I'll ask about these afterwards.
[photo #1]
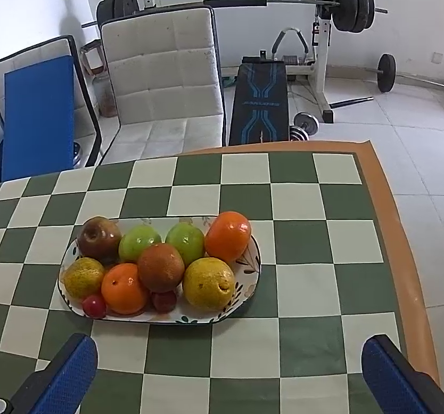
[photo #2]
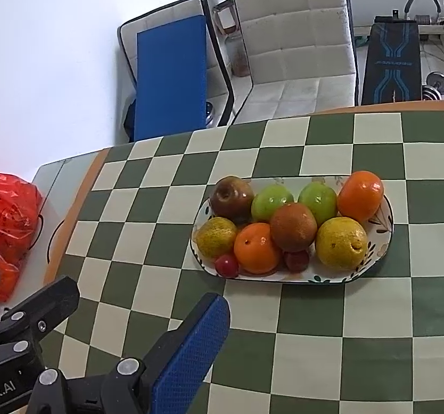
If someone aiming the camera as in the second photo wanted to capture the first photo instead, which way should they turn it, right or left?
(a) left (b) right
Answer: (b)
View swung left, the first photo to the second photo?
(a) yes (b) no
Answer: (a)
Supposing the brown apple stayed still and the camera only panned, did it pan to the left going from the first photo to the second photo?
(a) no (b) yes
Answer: (b)
